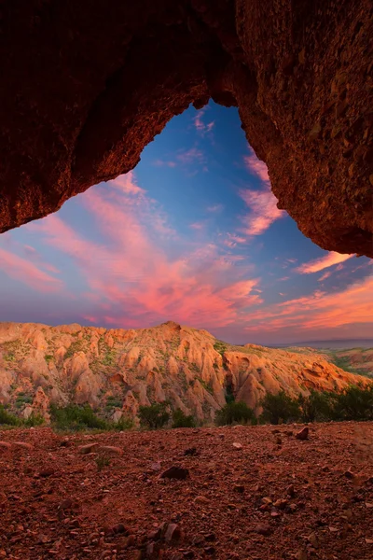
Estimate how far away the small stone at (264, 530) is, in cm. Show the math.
Opposite edges: (255, 530), (272, 530)
Real span ≈ 17.7 cm
Apparent span = 272 - 255 = 17 px
Focal length ≈ 270 px
Distance = focal length * real span / apparent span = 270 * 17.7 / 17 = 281.1 cm
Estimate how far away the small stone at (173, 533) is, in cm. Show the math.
Opposite edges: (171, 522), (171, 542)
Real span ≈ 20.7 cm
Apparent span = 542 - 522 = 20 px
Distance = focal length * real span / apparent span = 270 * 20.7 / 20 = 279.4 cm
